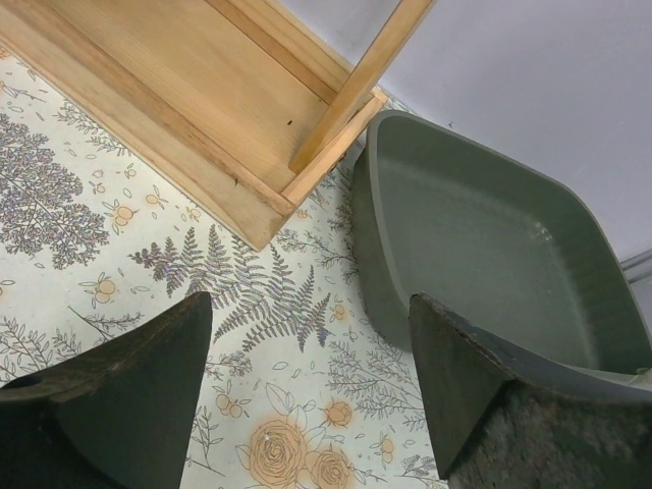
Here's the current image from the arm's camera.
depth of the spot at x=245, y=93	0.44 meters
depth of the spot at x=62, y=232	0.28 meters
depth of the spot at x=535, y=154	0.63 meters
